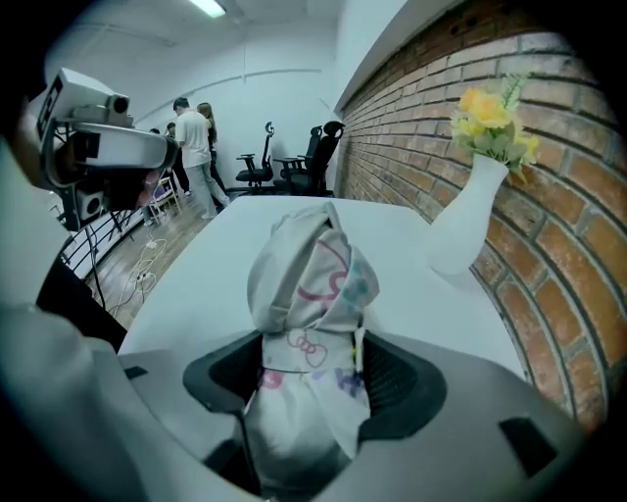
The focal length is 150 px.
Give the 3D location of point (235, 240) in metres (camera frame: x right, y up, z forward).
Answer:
(-0.156, 0.025, 0.270)

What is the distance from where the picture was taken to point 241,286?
19.2cm

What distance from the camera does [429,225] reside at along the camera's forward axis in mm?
375

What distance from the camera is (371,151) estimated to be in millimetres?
813

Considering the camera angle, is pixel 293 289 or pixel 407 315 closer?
pixel 293 289

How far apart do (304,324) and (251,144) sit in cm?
278.8

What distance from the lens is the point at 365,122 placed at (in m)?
0.87

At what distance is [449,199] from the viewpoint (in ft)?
0.97

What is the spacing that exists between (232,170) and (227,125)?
29.49 inches

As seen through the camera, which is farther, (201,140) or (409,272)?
(201,140)

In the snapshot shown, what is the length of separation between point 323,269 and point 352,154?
1583mm

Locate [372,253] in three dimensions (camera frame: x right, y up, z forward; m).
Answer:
(0.106, 0.000, 0.261)

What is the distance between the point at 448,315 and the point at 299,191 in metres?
1.71

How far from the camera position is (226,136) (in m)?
1.83

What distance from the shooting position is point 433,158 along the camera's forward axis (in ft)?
1.09

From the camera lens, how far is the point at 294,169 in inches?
75.28

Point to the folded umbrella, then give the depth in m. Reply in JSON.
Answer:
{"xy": [309, 323], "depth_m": 0.073}

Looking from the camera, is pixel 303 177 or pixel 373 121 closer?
pixel 373 121
